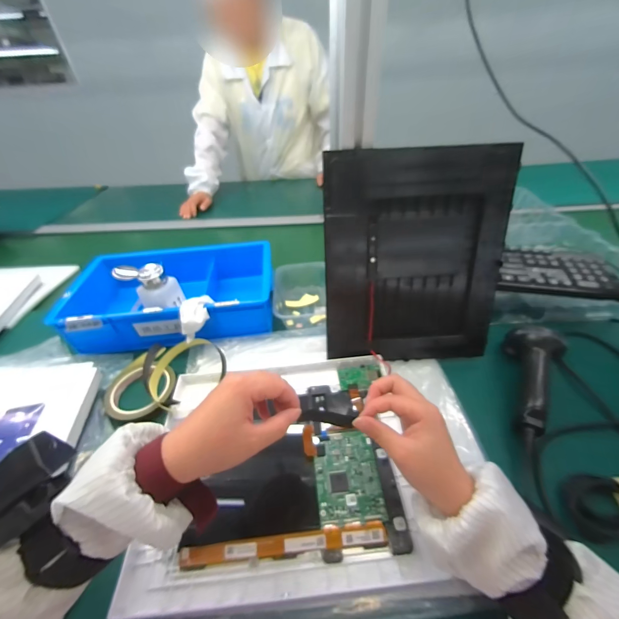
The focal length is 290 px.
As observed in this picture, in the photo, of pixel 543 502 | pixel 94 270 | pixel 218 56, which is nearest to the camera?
pixel 543 502

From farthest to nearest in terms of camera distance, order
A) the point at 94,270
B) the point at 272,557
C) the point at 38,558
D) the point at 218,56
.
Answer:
the point at 218,56 → the point at 94,270 → the point at 272,557 → the point at 38,558

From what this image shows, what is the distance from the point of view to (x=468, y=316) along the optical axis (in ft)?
1.413

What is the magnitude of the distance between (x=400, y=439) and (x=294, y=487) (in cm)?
31.9

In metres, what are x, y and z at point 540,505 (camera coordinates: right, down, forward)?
(0.248, 0.210, 0.314)

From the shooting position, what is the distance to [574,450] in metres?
0.357

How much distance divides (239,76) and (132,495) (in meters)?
1.150

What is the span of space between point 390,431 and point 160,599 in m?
0.264

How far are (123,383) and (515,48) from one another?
1.123 meters

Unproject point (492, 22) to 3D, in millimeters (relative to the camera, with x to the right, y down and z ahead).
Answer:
(438, -685, 698)

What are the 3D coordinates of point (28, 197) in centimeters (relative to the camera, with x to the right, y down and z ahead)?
(-91.2, -36.5, 94.9)

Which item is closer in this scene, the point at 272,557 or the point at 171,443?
the point at 171,443

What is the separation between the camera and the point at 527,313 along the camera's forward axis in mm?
509

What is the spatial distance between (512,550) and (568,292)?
42.4 centimetres

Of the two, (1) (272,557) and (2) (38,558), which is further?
(1) (272,557)

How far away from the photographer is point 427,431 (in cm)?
24.9

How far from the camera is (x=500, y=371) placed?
0.430 metres

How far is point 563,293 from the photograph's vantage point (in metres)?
0.471

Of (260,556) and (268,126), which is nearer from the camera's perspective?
(260,556)

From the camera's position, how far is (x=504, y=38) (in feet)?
2.320

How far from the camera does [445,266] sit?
0.410 metres

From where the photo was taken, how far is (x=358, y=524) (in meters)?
0.294

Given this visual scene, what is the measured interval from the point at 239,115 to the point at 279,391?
1.079 metres
